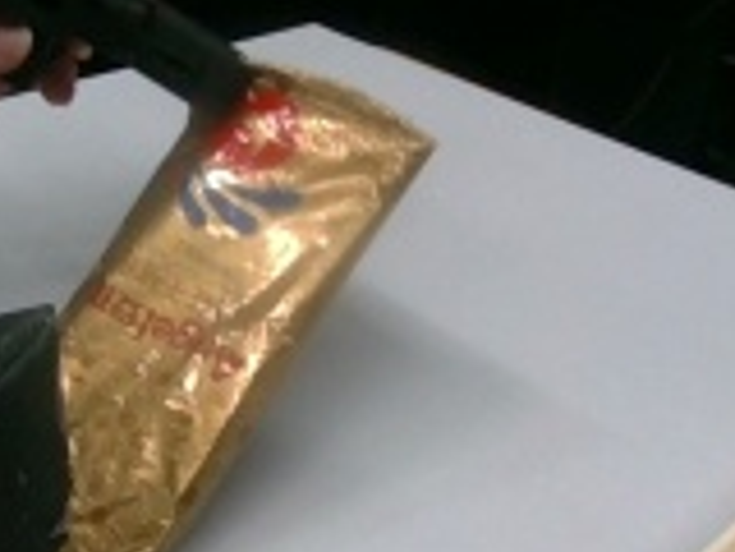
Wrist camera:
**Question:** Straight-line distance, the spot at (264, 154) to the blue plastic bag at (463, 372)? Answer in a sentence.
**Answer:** I don't see any blue plastic bag in this image.

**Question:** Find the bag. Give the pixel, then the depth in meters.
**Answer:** (222, 324), 0.331 meters

